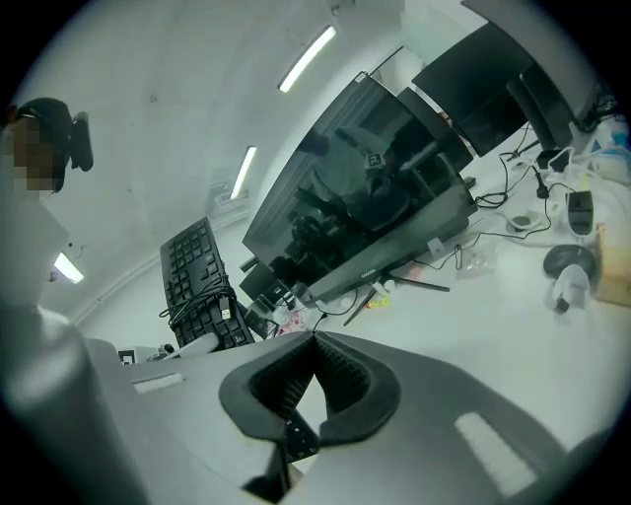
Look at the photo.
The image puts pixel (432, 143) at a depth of 7.9 inches.
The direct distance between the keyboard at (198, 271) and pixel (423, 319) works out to 17.9 inches.
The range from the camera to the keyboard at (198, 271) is 8.6 inches.
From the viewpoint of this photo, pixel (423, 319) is 10.7 inches away.
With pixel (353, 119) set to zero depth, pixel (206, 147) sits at 66.7 inches.
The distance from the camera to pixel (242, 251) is 138.9 inches.
